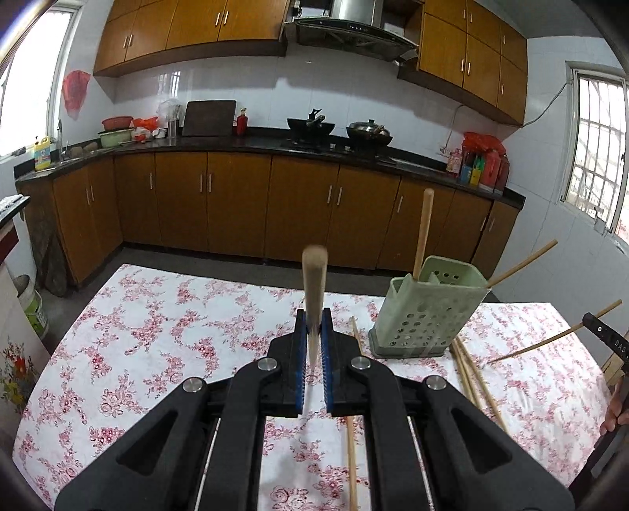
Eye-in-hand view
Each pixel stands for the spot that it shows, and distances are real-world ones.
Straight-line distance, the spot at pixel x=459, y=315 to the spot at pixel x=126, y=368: 45.2 cm.
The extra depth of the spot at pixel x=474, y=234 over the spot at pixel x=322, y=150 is 20.3 cm.
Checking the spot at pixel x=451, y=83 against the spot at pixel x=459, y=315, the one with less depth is the spot at pixel x=459, y=315.
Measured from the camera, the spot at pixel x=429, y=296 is 25.9 cm away.
